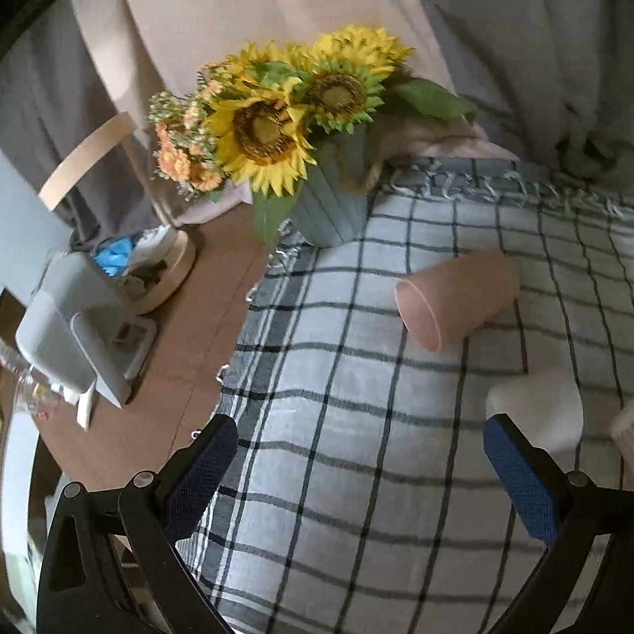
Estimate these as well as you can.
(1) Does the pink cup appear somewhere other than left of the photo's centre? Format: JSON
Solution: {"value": "yes"}
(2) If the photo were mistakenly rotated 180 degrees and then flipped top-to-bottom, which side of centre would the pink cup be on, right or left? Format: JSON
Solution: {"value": "left"}
